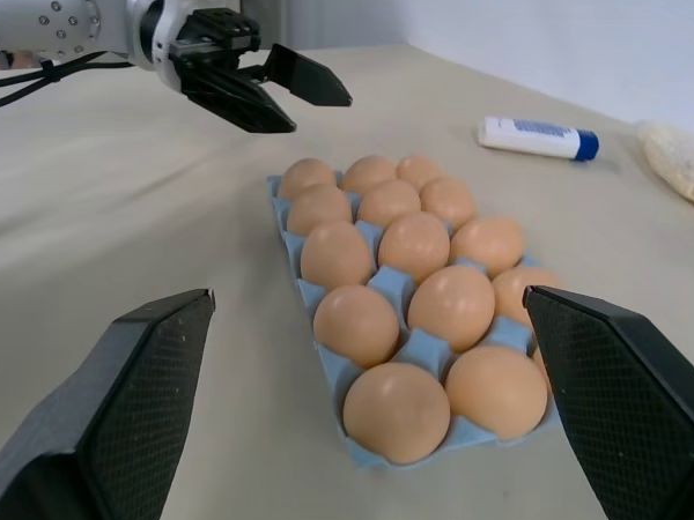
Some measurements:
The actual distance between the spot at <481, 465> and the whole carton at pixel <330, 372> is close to 8 centimeters.
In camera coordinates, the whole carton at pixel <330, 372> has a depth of 20 centimeters.
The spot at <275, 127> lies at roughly 29 centimeters from the camera.
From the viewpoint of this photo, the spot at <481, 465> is 20 centimeters away.
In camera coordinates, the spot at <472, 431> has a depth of 18 centimeters.
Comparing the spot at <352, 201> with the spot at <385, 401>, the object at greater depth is the spot at <352, 201>.
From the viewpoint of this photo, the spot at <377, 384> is 18 centimeters away.
